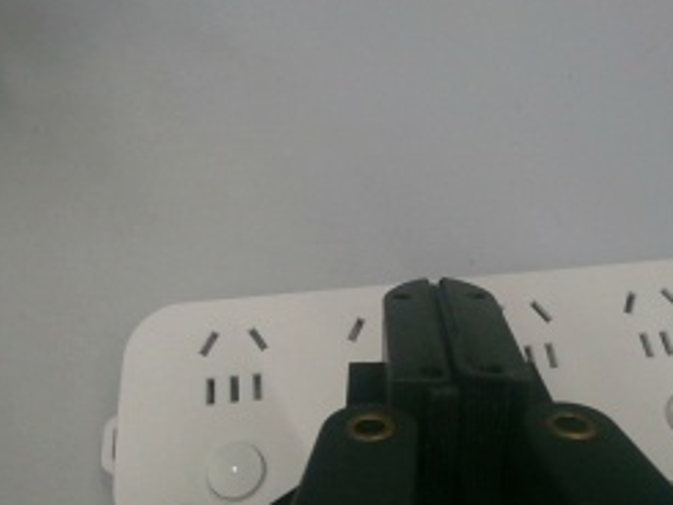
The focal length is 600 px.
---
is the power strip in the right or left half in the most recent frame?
right

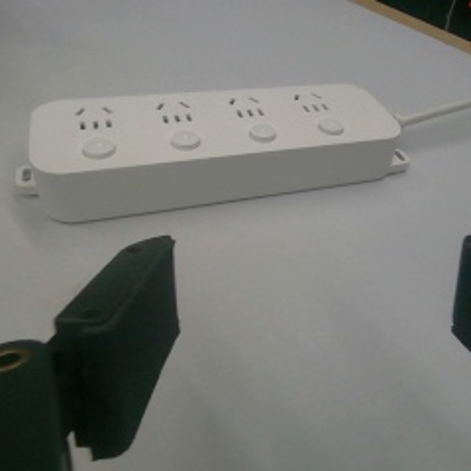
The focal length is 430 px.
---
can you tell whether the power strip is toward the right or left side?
left

